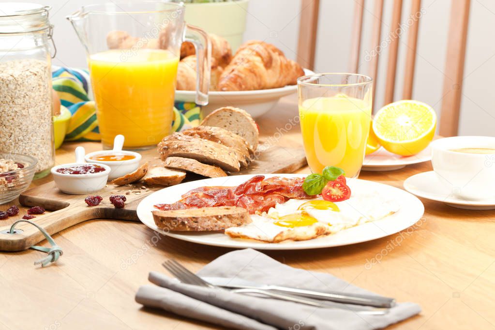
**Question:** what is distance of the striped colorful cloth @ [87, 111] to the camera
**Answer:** 50.2 inches

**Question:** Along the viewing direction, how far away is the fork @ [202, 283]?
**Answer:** 29.9 inches

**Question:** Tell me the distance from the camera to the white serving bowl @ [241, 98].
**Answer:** 51.6 inches

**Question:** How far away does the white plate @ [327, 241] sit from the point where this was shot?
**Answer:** 33.2 inches

